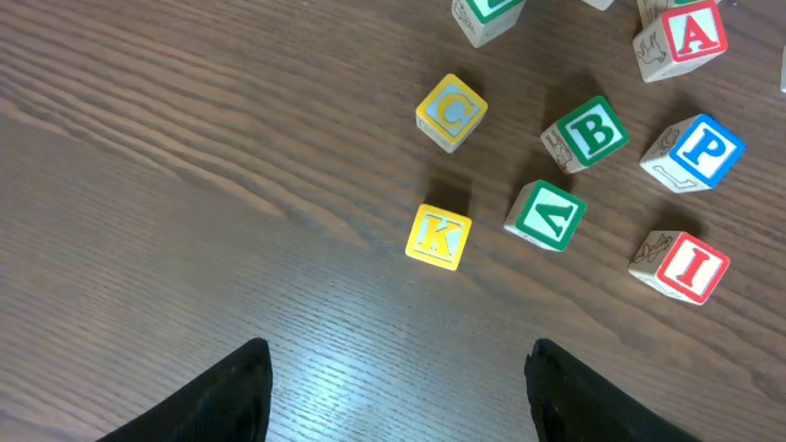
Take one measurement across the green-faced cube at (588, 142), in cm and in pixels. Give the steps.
Physical size: about 3.0 cm
Opposite edges: (569, 113), (599, 159)
Size in pixels = sqrt((599 - 569)^2 + (159 - 113)^2) = 55 px
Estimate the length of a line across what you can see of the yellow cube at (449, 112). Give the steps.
Physical size: about 3.1 cm
Opposite edges: (429, 94), (470, 130)
Size in pixels = sqrt((470 - 429)^2 + (130 - 94)^2) = 55 px
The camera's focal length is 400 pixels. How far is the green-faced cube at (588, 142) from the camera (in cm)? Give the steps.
Depth = focal length * physical size / size in pixels = 400 * 3.0 / 55 = 21.8 cm
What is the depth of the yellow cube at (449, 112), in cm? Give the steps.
Depth = focal length * physical size / size in pixels = 400 * 3.1 / 55 = 22.5 cm
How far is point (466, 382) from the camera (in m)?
0.247
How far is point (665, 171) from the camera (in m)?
0.226
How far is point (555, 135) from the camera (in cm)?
22.4
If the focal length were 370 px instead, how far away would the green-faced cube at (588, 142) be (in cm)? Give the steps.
Depth = focal length * physical size / size in pixels = 370 * 3.0 / 55 = 20.2 cm
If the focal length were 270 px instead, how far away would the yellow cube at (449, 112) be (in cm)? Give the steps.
Depth = focal length * physical size / size in pixels = 270 * 3.1 / 55 = 15.2 cm
